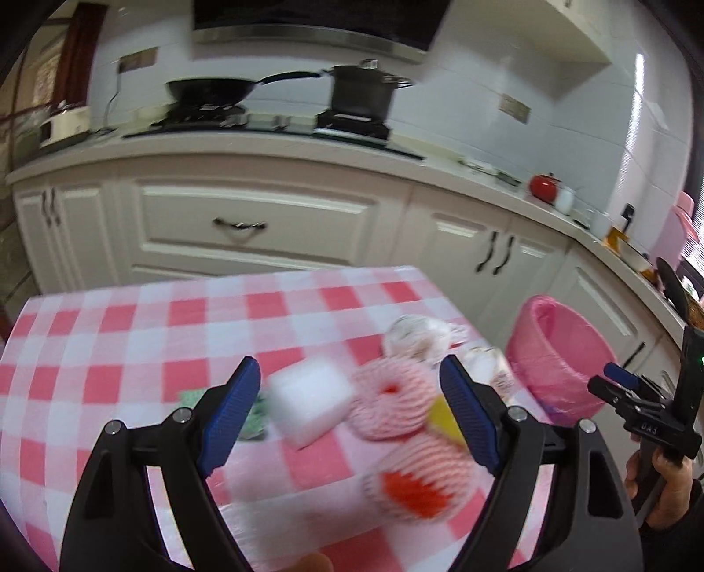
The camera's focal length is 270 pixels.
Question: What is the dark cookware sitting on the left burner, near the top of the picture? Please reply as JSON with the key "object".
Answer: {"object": "wok"}

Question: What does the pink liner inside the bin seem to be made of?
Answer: It seems to be made of thin plastic, like a bin bag.

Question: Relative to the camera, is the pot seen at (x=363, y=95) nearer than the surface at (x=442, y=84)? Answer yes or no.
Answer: Yes

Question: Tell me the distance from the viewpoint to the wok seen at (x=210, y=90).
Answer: Seen from the camera, the wok seen at (x=210, y=90) lies at a depth of 53.7 cm.

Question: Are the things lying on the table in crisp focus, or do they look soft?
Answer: They look soft and somewhat blurry rather than crisp.

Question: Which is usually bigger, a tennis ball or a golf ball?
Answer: A tennis ball is usually bigger than a golf ball.

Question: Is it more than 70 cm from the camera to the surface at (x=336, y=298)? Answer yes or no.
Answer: No

